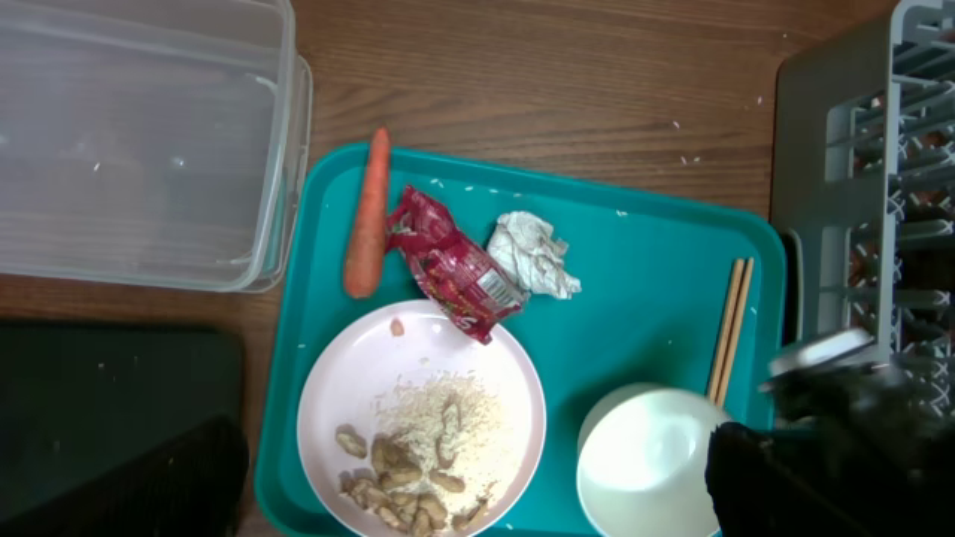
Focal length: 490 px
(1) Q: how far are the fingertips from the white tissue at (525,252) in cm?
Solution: ~27.5 cm
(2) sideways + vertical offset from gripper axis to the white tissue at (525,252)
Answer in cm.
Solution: right by 3.6 cm, down by 7.6 cm
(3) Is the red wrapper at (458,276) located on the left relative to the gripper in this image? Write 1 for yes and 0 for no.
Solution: 1
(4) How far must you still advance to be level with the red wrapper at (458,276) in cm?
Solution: ~26.2 cm
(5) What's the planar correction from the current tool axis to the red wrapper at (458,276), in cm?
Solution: left by 1.5 cm, down by 9.7 cm
